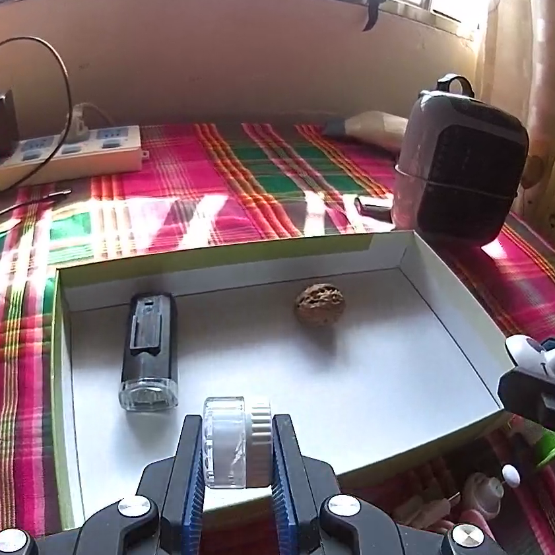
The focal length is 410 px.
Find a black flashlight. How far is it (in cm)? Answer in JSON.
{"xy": [148, 351], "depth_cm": 19.1}
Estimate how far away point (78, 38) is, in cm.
38.9
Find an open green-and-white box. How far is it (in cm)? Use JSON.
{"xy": [447, 297], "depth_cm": 24.6}
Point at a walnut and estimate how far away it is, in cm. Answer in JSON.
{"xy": [318, 305], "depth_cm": 22.5}
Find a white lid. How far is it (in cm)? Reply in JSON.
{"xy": [259, 442], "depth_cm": 9.9}
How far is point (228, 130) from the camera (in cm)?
47.6
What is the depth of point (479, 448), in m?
0.190
